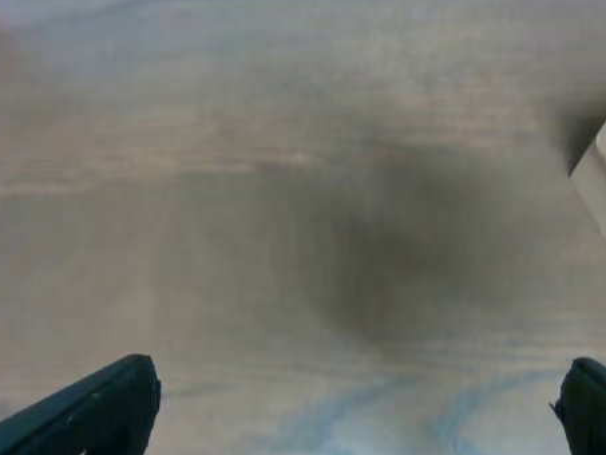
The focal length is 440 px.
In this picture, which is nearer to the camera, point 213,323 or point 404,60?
point 213,323

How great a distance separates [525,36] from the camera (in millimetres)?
382

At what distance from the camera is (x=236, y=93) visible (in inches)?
17.24

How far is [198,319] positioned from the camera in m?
0.358

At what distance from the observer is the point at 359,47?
1.388 ft

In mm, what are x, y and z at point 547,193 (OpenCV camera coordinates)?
(194, -27, 324)

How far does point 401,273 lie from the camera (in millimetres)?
330

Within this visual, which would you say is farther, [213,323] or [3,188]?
[3,188]

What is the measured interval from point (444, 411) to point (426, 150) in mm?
207

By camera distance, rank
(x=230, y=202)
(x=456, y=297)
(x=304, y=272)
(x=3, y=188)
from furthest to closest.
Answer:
(x=3, y=188)
(x=230, y=202)
(x=304, y=272)
(x=456, y=297)

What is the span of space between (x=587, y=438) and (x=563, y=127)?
0.330 meters

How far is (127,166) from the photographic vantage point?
43.4 cm

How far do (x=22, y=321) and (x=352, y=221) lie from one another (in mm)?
293

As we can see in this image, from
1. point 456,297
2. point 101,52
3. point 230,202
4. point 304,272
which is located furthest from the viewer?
point 101,52

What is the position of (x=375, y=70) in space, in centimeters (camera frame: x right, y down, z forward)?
(6.9, -15.0, 40.8)

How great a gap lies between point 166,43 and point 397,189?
309 mm

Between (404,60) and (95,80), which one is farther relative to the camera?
(95,80)

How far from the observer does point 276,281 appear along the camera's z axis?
35.3 centimetres

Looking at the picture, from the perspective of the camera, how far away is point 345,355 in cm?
31.8

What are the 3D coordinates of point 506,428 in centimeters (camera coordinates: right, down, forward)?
(13.5, 13.4, 27.3)

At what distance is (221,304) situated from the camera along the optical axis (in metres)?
0.357

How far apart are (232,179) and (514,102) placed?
0.259 metres

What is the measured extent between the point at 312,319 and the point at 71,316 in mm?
207
